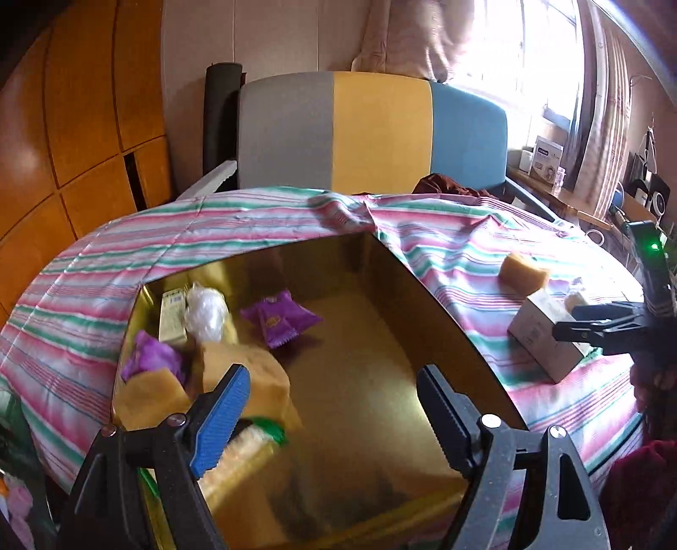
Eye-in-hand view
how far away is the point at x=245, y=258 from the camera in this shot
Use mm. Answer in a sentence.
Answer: That's 275 mm.
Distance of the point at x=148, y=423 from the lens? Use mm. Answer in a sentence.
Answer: That's 125 mm.
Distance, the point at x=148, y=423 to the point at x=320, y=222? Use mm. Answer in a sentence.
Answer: I get 381 mm.
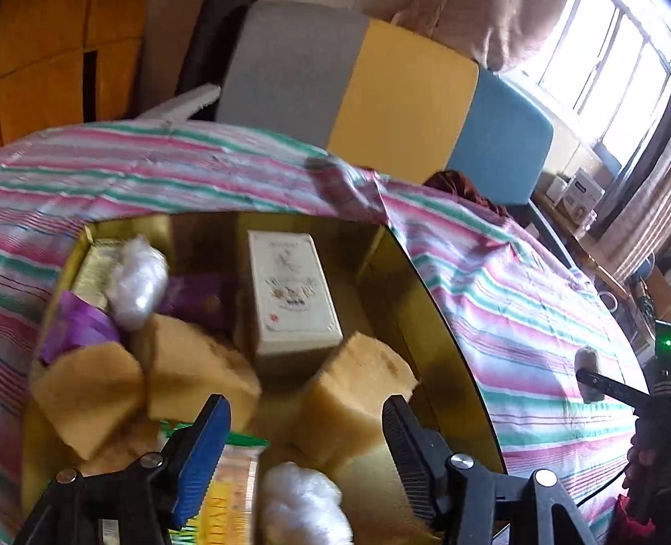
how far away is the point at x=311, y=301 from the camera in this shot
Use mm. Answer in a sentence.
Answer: That's 201 mm.
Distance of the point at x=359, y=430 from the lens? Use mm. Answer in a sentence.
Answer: That's 152 mm.
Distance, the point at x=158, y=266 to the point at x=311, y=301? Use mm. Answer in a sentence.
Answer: I get 119 mm.
